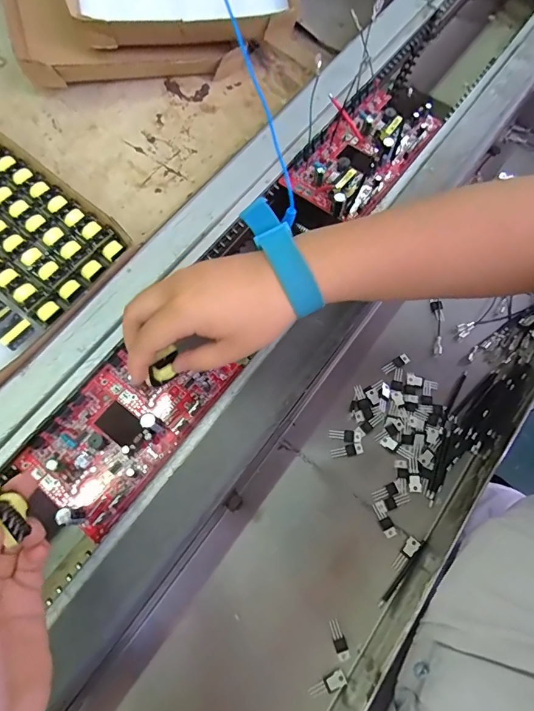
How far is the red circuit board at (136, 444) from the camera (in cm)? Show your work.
Edge pixels: (241, 365), (92, 539)
Physical size ≈ 18.0 cm
Apparent size = √((241 − 92)² + (539 − 365)²) = 229 px
Focal length ≈ 400 px
Depth = focal length × physical size ÷ apparent size = 400 × 18.0 ÷ 229 = 31.4 cm
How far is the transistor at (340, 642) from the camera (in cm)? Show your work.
Edge pixels: (333, 618), (345, 661)
Physical size ≈ 3.4 cm
Apparent size = √((345 − 333)² + (661 − 618)²) = 45 px
Depth = focal length × physical size ÷ apparent size = 400 × 3.4 ÷ 45 = 30.2 cm
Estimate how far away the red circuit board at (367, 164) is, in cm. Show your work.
Edge pixels: (415, 90), (315, 208)
Physical size ≈ 15.4 cm
Apparent size = √((415 − 315)² + (208 − 90)²) = 155 px
Depth = focal length × physical size ÷ apparent size = 400 × 15.4 ÷ 155 = 39.7 cm
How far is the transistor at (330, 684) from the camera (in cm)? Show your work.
Edge pixels: (310, 695), (344, 673)
Physical size ≈ 3.0 cm
Apparent size = √((344 − 310)² + (695 − 673)²) = 40 px
Depth = focal length × physical size ÷ apparent size = 400 × 3.0 ÷ 40 = 30.0 cm
